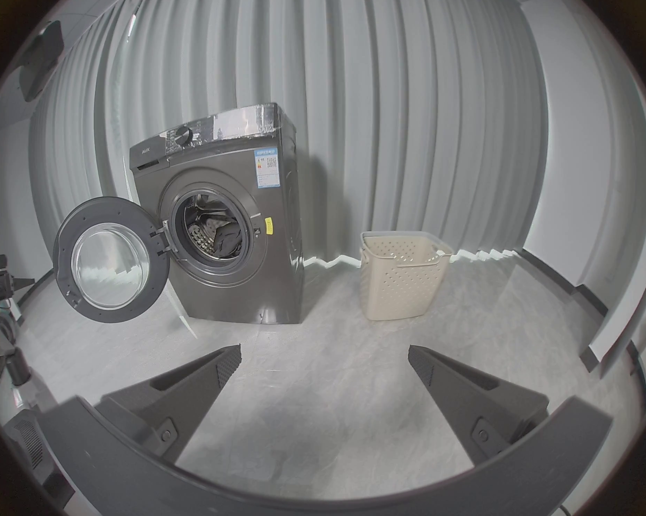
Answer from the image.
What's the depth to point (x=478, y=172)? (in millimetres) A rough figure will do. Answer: 938 millimeters
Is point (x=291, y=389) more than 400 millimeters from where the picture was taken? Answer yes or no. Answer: yes
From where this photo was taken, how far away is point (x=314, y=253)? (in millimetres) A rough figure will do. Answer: 1271 millimeters
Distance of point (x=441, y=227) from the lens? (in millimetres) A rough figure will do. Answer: 1171 millimeters
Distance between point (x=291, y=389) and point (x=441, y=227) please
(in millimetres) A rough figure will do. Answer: 1352 millimeters
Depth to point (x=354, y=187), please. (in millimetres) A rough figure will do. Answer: 1066 millimeters
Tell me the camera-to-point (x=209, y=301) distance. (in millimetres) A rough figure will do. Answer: 716 millimeters
